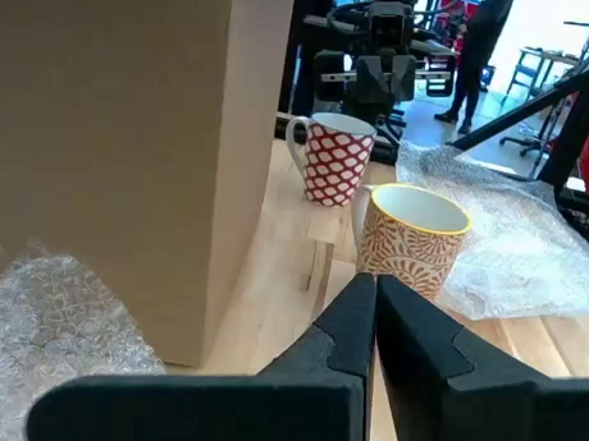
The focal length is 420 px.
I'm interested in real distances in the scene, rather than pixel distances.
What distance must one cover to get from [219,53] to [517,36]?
4.58 meters

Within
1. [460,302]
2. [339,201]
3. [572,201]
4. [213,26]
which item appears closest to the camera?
[213,26]

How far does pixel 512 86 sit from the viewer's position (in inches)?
157.81

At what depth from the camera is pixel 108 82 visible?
194mm

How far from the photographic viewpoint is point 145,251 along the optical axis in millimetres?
234

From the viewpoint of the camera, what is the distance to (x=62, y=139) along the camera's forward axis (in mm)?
209

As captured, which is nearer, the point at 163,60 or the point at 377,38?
the point at 163,60

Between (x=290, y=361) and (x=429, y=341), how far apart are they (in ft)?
0.08

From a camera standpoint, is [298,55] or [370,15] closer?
[370,15]

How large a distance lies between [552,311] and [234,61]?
14.26 inches

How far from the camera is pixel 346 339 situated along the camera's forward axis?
68 millimetres

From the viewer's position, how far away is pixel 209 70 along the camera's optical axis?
188mm

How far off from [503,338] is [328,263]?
0.17 meters

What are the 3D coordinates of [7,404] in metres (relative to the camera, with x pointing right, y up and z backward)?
(-0.126, -0.082, -0.197)

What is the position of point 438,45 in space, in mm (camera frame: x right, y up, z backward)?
(192, 235, -534)

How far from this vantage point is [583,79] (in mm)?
663

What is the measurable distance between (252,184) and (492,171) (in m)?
0.59

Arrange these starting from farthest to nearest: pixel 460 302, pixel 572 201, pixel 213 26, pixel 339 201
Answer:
pixel 572 201
pixel 339 201
pixel 460 302
pixel 213 26

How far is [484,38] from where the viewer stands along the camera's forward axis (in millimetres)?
3538

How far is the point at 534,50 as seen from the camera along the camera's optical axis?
3759 mm

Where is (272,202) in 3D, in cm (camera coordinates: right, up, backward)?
(-2.5, 2.1, -50.4)

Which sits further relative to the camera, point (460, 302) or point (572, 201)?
point (572, 201)

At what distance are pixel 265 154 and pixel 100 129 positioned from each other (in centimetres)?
20.1
